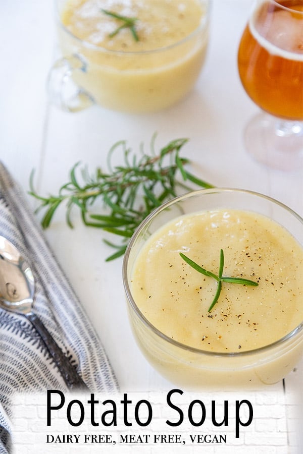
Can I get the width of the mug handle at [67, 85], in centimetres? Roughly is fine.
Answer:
About 3 cm.
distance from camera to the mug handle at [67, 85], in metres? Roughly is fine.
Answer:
About 0.62 m.
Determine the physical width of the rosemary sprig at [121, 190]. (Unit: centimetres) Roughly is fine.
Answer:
About 6 cm.
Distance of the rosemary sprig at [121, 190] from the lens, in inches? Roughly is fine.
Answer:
About 23 in.
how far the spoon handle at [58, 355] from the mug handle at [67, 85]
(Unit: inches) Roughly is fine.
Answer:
About 8 in.
